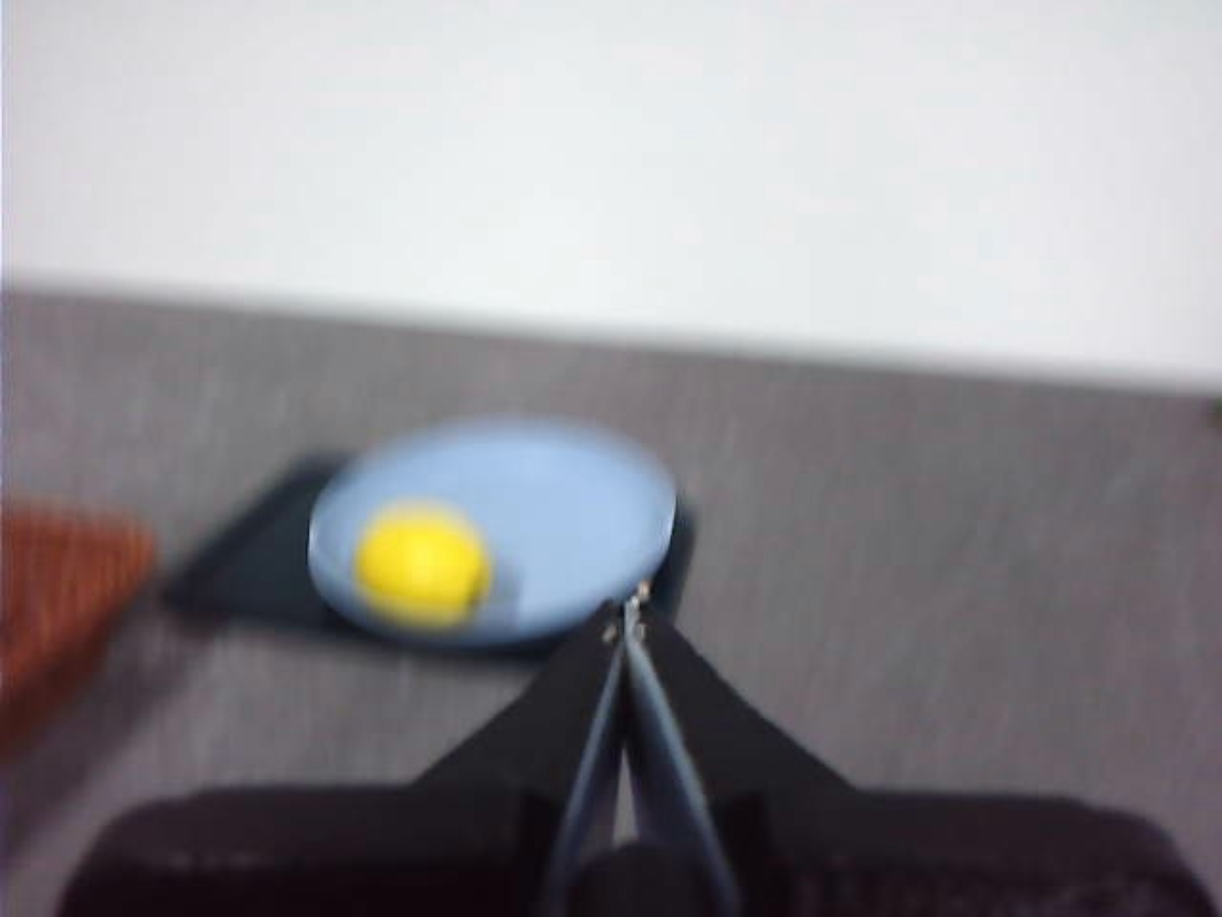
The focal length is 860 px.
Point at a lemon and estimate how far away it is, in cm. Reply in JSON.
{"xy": [422, 562], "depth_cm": 40.7}
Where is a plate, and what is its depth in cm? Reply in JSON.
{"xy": [556, 501], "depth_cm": 52.3}
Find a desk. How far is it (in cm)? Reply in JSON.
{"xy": [955, 575], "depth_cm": 48.9}
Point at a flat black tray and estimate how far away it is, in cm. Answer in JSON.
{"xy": [239, 562], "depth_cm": 48.0}
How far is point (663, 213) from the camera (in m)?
0.756
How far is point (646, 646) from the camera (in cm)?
11.1
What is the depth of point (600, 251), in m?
0.784
